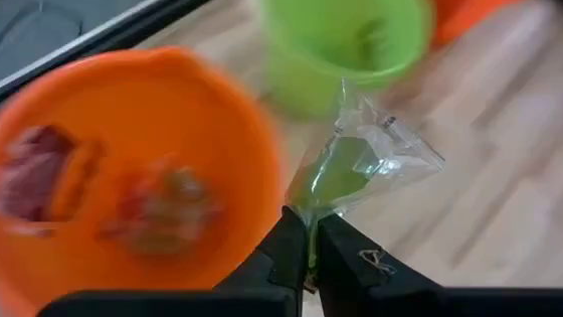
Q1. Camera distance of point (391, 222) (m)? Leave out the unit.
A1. 0.339

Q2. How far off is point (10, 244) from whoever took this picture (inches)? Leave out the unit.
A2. 6.9

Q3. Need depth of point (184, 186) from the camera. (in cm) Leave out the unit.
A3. 29.5

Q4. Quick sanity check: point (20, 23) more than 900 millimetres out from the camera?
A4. yep

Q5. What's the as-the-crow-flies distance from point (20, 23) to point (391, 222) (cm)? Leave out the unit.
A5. 152.6

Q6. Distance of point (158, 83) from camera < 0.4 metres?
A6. yep

